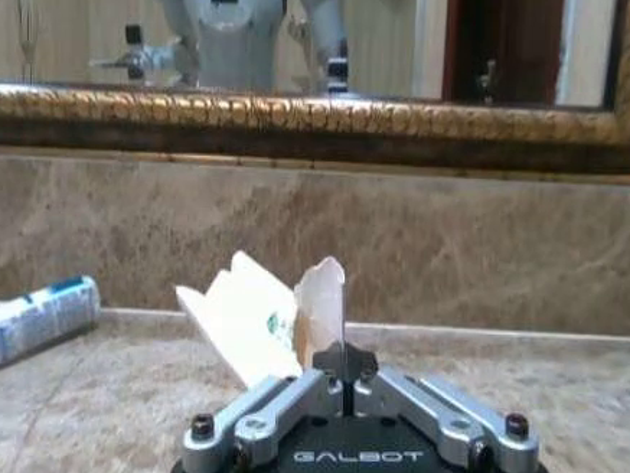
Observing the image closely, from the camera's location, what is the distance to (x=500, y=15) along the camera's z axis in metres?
1.417

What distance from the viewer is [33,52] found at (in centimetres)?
230.2

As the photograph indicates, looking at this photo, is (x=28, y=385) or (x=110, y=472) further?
(x=28, y=385)

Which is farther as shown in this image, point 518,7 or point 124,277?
point 518,7

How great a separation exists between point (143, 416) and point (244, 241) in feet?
0.561

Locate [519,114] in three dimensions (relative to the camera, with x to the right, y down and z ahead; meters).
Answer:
(0.197, -0.088, 0.447)

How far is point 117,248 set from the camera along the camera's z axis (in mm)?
501

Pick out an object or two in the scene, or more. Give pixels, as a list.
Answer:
- white paper wrapper (263,320)

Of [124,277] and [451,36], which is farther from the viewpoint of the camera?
[451,36]

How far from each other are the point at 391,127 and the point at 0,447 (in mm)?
371

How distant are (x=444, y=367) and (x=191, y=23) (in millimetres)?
1126

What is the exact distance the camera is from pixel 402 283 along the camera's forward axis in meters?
0.496

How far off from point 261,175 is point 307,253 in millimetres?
77

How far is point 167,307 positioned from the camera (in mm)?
511

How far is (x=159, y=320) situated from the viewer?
494mm

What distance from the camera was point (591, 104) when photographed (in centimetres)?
46.5

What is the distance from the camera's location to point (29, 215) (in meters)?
0.498

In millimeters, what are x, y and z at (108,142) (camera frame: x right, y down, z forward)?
(-211, -72, 480)
